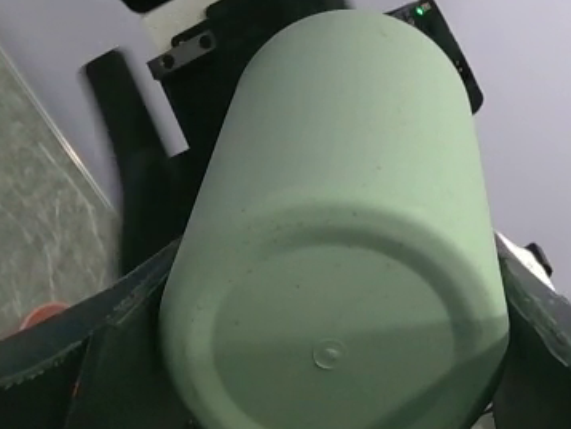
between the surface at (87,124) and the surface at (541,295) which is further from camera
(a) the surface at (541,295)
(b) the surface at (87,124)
b

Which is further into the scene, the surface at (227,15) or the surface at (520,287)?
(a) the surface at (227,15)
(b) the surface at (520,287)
a

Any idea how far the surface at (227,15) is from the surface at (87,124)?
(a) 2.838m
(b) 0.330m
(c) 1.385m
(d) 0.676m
d

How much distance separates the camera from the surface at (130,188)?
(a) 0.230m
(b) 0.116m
a

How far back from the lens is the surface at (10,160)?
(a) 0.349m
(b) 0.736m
b

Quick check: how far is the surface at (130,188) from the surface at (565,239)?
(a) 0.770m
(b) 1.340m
a

